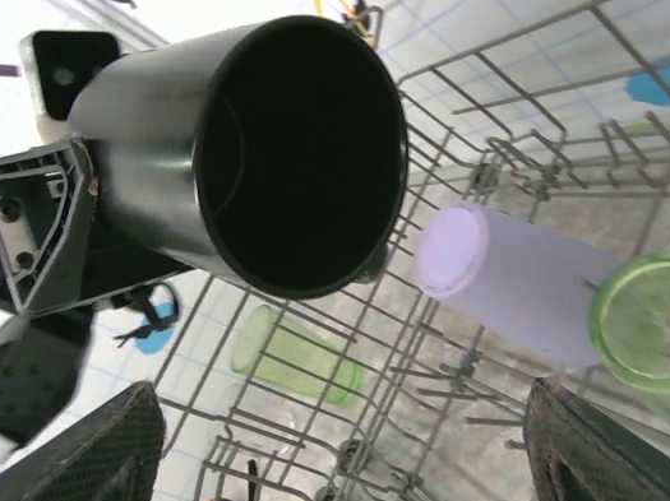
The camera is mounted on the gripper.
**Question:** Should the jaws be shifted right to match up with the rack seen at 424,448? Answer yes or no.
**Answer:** yes

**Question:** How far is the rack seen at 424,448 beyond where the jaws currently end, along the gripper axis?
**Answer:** 25.0 cm along the approach axis.

